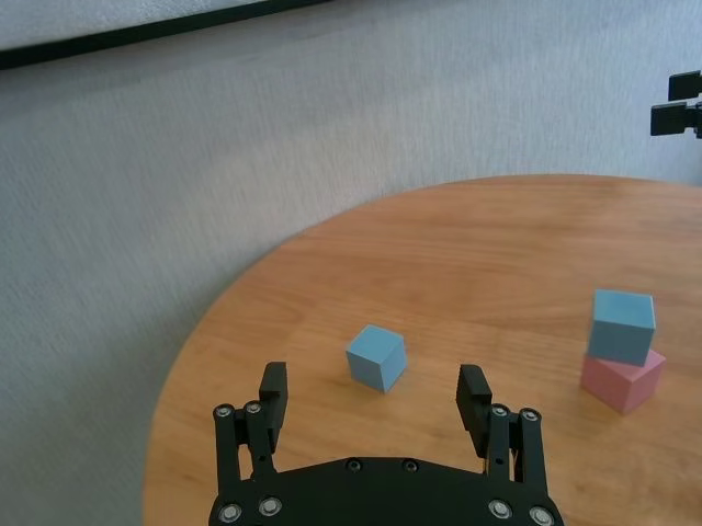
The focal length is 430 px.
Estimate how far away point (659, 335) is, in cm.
30.2
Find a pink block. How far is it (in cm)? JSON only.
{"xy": [622, 386], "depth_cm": 24.7}
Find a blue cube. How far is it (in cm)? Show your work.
Pixel: (376, 356)
Opposite edges: (350, 343), (403, 370)
Size in the image = √((403 - 350)² + (370 - 343)²) = 59 px
Actual size ≈ 4.3 cm
Distance = focal length × actual size / size in the image = 430 × 4.3 / 59 = 31.3 cm
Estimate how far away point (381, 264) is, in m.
0.447
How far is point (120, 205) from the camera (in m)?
0.417
